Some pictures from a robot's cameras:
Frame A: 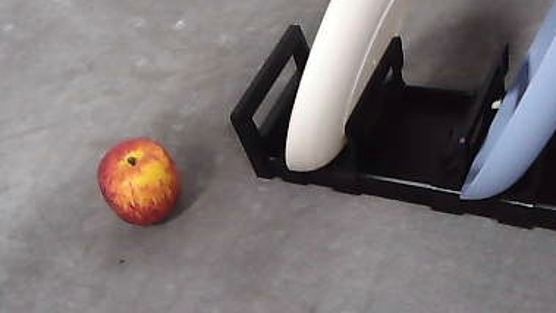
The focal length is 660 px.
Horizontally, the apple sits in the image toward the left.
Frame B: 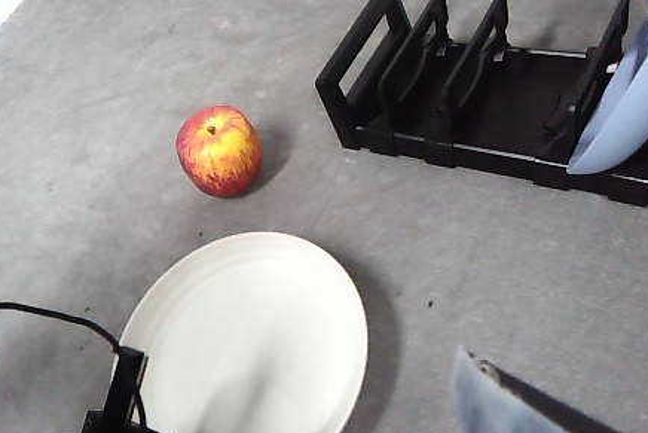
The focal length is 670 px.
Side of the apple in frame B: left.
